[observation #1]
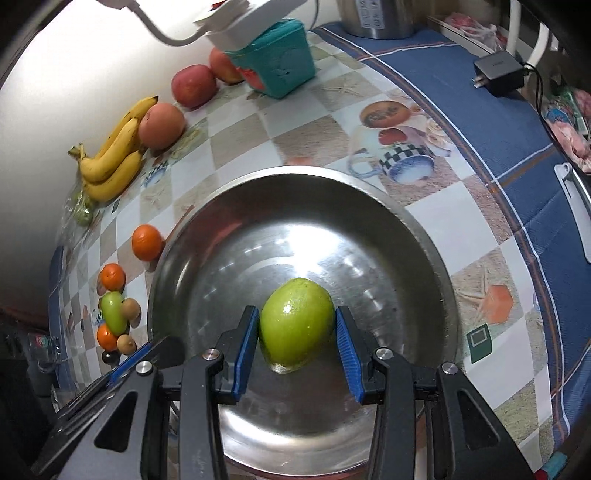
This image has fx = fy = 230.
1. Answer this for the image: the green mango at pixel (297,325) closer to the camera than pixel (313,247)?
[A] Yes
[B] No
[A]
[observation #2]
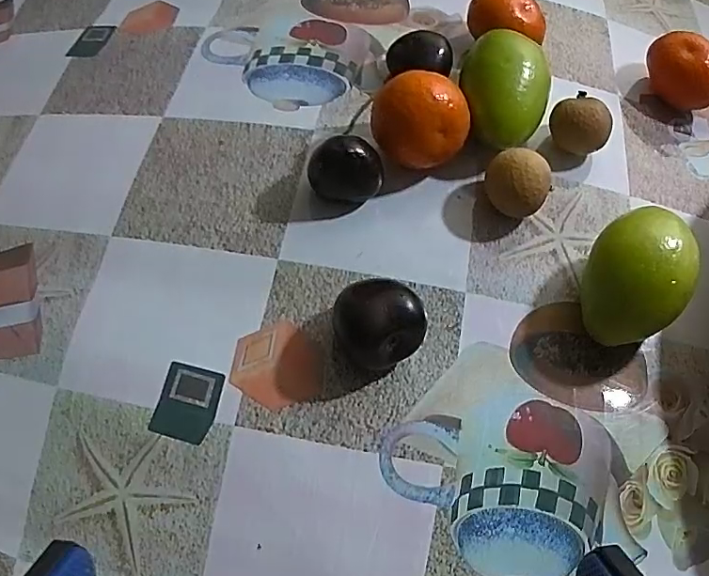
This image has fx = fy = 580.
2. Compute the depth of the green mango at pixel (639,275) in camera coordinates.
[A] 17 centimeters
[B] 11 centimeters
[A]
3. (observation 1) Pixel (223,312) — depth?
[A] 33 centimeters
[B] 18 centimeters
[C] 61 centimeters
[B]
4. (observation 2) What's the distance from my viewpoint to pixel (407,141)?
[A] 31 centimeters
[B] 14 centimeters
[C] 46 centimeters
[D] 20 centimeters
[D]
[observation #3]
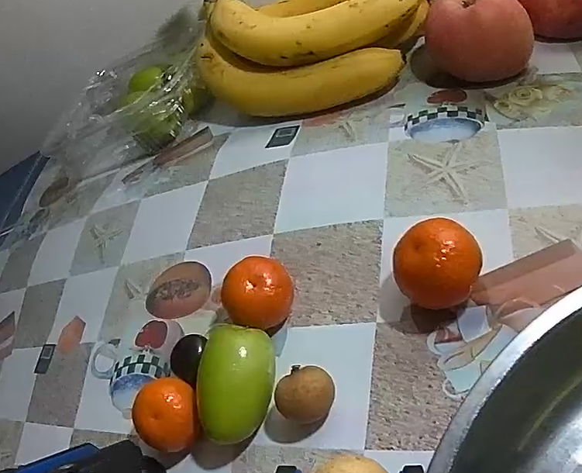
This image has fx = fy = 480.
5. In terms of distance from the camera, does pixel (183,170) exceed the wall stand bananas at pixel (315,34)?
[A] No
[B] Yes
[B]
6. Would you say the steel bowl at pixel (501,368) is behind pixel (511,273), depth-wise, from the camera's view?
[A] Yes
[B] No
[B]
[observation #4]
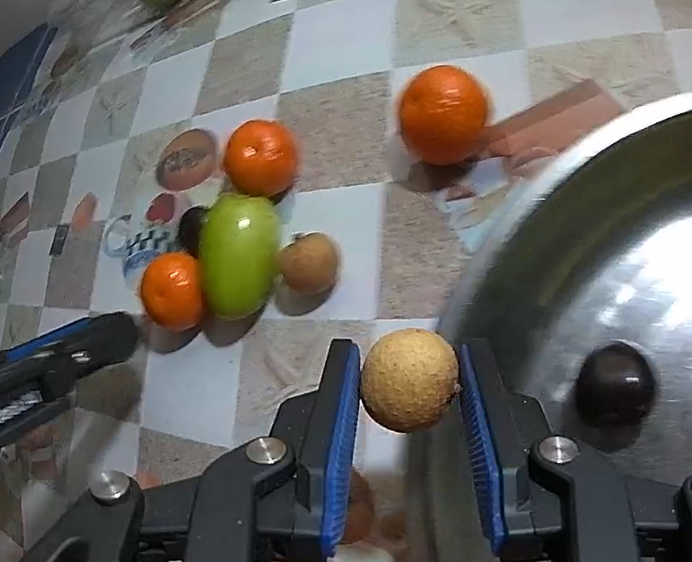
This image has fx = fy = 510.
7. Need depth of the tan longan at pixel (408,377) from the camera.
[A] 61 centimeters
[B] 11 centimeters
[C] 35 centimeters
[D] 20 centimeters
[B]
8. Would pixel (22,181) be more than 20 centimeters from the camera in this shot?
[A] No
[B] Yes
[B]
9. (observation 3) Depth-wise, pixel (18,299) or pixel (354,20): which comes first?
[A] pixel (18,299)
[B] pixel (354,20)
[B]
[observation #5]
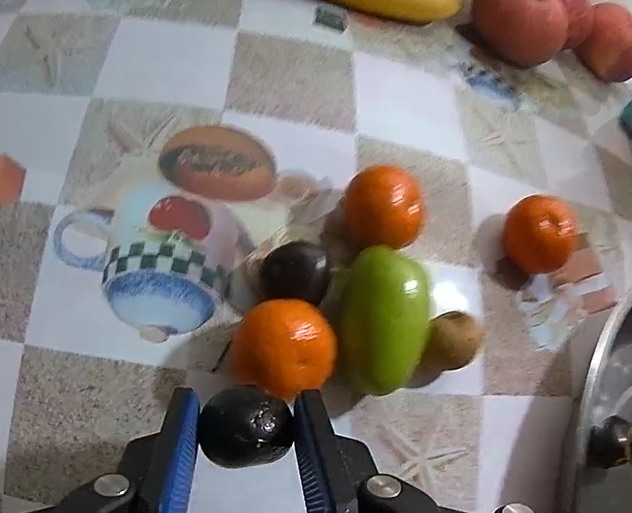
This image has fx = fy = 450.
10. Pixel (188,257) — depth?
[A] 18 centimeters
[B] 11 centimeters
[A]
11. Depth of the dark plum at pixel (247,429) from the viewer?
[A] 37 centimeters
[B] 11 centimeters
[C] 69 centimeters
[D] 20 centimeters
[B]
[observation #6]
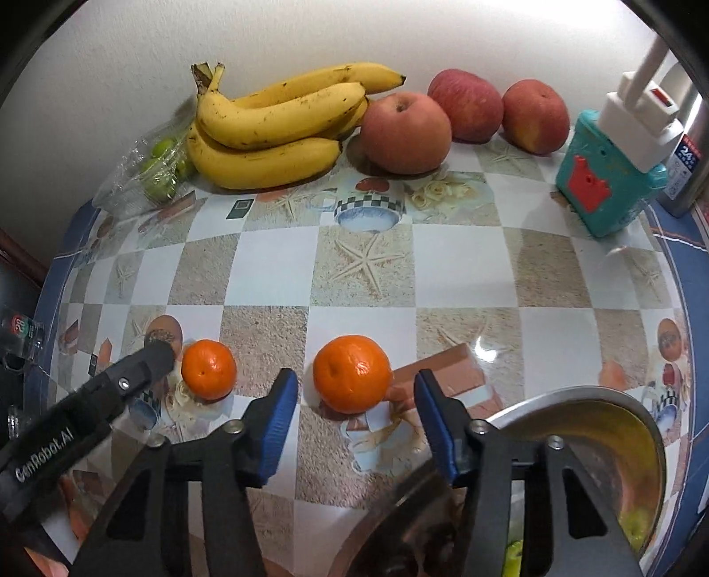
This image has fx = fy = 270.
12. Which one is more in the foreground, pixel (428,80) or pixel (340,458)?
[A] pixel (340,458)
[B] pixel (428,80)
[A]
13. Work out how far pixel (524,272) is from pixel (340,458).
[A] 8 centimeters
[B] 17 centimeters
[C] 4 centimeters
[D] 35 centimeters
[B]
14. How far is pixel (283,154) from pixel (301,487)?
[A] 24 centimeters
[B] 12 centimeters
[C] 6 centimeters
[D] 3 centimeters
[A]
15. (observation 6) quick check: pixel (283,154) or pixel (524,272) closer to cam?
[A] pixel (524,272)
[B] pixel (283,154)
[A]
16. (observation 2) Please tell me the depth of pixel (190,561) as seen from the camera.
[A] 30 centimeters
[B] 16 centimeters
[B]
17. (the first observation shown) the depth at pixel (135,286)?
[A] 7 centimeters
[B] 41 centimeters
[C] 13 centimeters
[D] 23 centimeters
[D]
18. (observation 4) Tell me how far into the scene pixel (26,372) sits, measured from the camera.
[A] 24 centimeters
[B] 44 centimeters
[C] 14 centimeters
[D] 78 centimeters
[C]
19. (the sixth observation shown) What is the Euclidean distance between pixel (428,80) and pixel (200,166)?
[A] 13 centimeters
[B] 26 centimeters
[B]
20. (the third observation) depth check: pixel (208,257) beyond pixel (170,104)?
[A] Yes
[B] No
[B]
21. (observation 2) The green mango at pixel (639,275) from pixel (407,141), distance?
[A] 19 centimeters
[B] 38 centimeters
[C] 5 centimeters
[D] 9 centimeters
[D]
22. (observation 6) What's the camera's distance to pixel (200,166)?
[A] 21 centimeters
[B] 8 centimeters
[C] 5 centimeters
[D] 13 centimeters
[A]
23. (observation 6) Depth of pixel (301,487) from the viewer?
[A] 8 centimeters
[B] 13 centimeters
[B]
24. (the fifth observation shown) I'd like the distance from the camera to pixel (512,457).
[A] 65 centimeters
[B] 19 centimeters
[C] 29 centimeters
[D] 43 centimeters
[B]
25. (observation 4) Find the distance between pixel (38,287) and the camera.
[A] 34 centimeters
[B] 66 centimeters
[A]
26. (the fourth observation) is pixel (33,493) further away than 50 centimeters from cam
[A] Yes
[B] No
[B]
